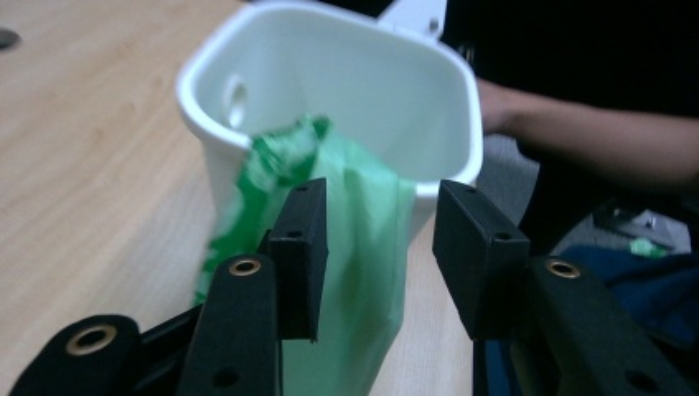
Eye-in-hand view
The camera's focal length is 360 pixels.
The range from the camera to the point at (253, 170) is 11.2 centimetres.
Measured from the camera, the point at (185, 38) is 43.0 centimetres away.
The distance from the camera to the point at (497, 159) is 137.0 centimetres.
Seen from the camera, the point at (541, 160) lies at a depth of 42.2 centimetres.
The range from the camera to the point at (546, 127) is 36.8 centimetres.
